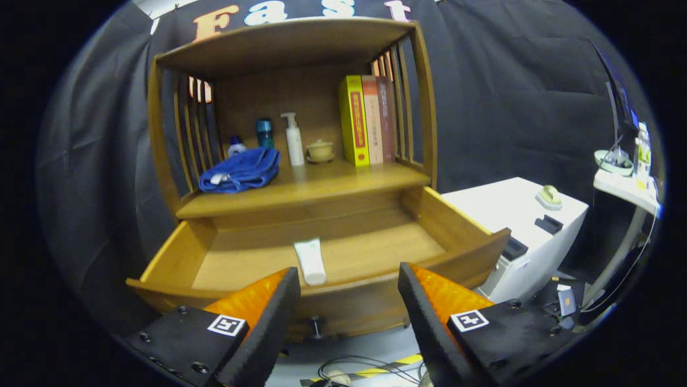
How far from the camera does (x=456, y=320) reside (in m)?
0.067

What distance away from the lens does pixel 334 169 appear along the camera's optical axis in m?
0.627

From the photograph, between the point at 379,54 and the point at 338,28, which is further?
the point at 379,54

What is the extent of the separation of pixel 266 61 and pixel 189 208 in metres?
0.503

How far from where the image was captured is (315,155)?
26.95 inches

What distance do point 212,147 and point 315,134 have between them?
1.206 ft

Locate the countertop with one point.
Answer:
[316, 186]

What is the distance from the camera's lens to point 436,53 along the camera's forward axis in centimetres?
92.9

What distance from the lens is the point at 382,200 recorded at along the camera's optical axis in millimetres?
596

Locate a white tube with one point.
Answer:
(311, 260)

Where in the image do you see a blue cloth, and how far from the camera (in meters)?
[240, 170], 0.507 meters

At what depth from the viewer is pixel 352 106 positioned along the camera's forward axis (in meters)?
0.551

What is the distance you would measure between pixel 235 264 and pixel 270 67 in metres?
0.656

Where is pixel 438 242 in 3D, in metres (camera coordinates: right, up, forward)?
(0.206, -0.125, 0.433)

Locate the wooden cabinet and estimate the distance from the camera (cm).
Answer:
(289,110), 67.9 cm

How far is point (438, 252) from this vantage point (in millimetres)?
407

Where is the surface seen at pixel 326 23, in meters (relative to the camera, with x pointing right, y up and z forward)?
(-0.037, 0.388, 0.300)

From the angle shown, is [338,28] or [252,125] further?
[252,125]

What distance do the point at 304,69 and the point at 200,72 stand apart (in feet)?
1.178

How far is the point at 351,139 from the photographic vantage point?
61.5cm

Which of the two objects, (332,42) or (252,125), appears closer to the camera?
(332,42)
